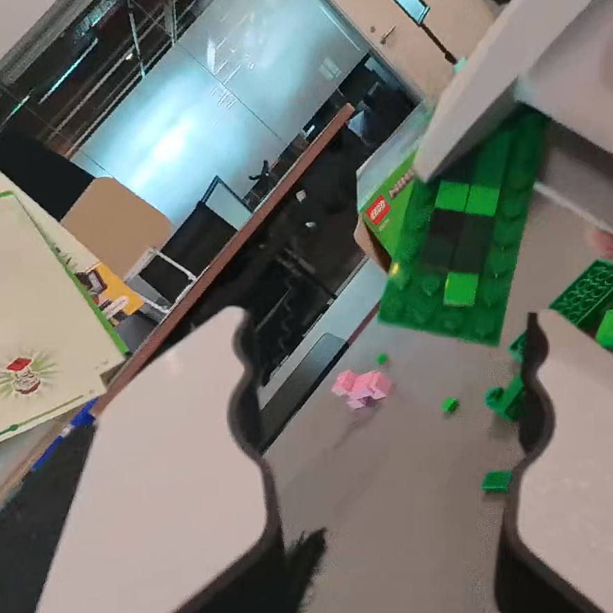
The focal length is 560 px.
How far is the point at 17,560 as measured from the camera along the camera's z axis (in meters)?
0.073

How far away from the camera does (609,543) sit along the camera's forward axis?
0.209 feet

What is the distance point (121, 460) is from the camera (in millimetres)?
87

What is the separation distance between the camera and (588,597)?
0.058 meters

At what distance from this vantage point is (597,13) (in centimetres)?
12.4

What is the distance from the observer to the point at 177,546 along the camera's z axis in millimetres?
71

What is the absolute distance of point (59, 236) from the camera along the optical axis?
0.490 metres
